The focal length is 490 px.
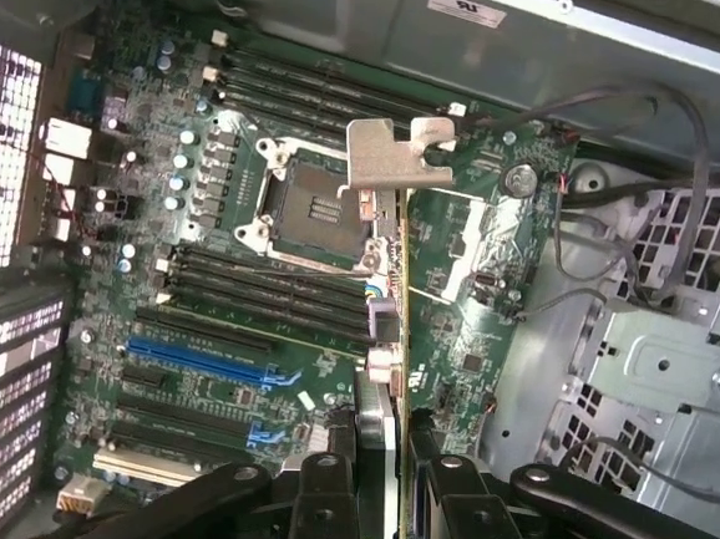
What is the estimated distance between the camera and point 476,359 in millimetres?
331

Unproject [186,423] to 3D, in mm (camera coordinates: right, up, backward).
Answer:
(-117, -105, -326)

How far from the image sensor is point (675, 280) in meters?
0.25

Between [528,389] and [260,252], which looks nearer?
[260,252]

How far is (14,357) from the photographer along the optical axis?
0.26 metres

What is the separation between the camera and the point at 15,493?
11.78 inches

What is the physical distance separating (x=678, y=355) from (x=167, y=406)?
1.004 feet

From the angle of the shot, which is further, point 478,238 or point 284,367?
point 284,367

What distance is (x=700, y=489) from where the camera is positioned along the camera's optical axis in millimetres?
259

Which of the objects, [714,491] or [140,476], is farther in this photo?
[140,476]

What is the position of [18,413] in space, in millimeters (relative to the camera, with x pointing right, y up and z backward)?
(-201, -85, -280)

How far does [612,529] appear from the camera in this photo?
0.09 metres

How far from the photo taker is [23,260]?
280 millimetres

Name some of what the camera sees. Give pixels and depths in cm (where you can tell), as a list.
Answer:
- loose cables (699,137)
- gpu (464,276): 26.9 cm

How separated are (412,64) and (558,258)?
147mm

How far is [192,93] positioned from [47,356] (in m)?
0.19

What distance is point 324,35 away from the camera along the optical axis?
282 mm

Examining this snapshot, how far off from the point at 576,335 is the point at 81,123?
350 millimetres
